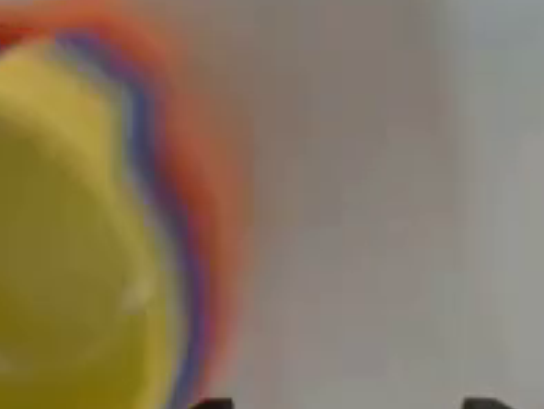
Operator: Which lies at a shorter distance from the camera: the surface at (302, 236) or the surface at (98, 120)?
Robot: surface at (98, 120)
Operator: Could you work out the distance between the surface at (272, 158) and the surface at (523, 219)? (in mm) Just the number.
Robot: 52
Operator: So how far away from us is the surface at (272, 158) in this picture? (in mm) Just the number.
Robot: 184
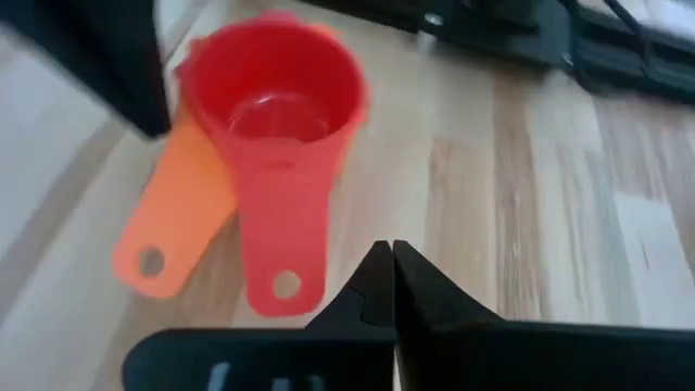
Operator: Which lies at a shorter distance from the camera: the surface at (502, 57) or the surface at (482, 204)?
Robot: surface at (482, 204)
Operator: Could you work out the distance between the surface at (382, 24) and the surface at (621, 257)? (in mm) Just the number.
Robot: 226
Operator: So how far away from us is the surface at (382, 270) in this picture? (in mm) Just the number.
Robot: 84
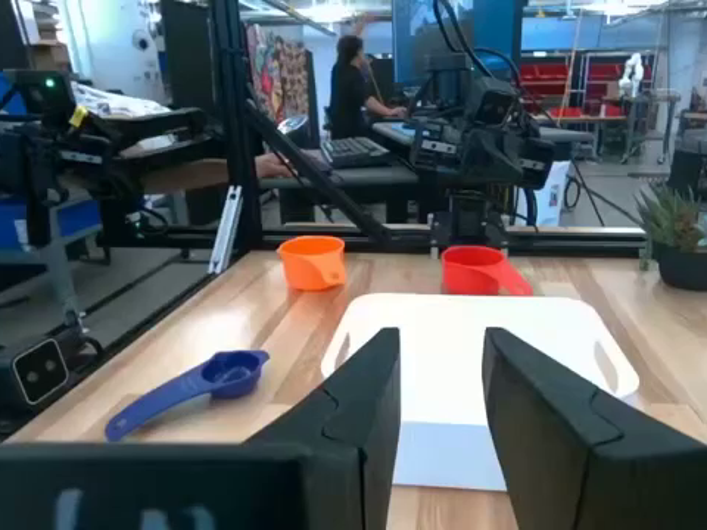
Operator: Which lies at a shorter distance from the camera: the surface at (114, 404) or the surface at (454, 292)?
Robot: surface at (114, 404)
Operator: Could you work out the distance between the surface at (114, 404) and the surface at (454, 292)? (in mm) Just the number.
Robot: 380
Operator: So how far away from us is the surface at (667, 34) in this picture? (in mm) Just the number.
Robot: 3849
